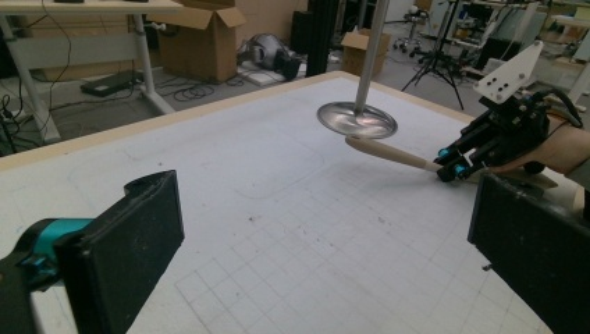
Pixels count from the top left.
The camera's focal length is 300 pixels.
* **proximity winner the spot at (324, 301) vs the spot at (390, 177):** the spot at (324, 301)
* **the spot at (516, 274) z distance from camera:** 7 centimeters
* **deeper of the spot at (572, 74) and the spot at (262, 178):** the spot at (572, 74)
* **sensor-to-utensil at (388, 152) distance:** 40 centimeters
